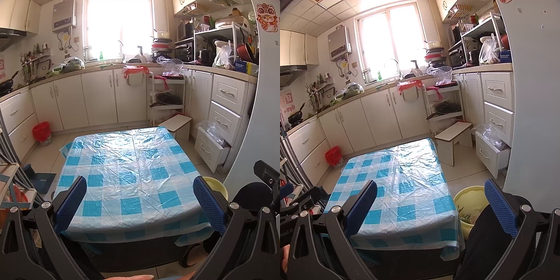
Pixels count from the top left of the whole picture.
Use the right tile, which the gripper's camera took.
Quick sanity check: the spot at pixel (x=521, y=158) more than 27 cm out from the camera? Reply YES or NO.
YES
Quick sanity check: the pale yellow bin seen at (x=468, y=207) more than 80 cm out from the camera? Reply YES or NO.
NO
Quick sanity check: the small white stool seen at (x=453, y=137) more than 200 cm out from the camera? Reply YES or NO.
NO
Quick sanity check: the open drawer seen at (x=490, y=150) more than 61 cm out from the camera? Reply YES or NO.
YES
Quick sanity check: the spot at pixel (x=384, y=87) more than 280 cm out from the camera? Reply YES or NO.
NO
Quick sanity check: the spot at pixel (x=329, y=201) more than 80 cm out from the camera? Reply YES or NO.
NO
